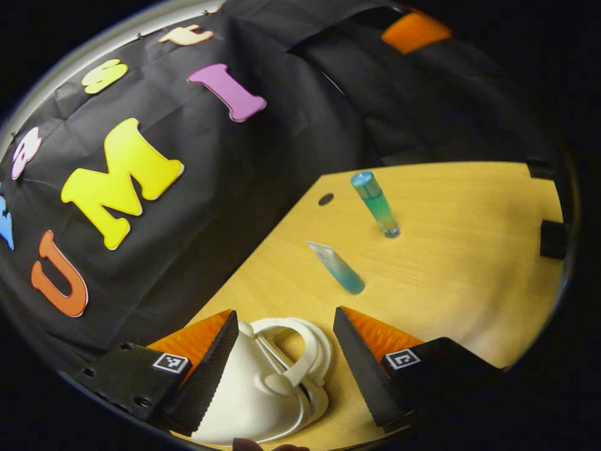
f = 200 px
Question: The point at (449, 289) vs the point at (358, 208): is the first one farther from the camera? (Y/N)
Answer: N

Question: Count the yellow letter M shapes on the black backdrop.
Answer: Just one

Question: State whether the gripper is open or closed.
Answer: The gripper is open, with a wide gap between its two jaws.

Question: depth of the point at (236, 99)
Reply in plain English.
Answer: From the lens, the point at (236, 99) is about 46.6 centimeters away.

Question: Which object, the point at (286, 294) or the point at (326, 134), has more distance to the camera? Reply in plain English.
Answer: Looking at the point at (286, 294) and the point at (326, 134), the one further back is the point at (326, 134).

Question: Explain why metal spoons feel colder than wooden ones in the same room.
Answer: Metal conducts heat away from your hand faster than wood does.

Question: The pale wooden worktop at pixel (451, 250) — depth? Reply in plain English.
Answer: The pale wooden worktop at pixel (451, 250) lies at roughly 19.3 centimeters from the camera.

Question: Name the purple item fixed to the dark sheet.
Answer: A letter I

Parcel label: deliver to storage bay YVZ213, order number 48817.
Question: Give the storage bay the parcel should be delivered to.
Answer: Storage bay YVZ213

